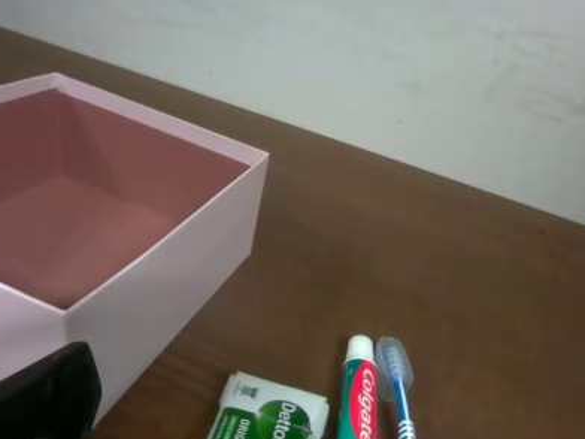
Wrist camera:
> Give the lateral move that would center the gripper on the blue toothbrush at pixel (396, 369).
The left/right displacement of the blue toothbrush at pixel (396, 369) relative to the tool tip is 4.0 cm right.
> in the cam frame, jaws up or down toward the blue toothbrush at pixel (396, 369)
To line up on the blue toothbrush at pixel (396, 369), the camera view shows the gripper should go down.
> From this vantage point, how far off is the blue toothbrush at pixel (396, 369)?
From the viewpoint of this photo, the blue toothbrush at pixel (396, 369) is 29.9 cm away.
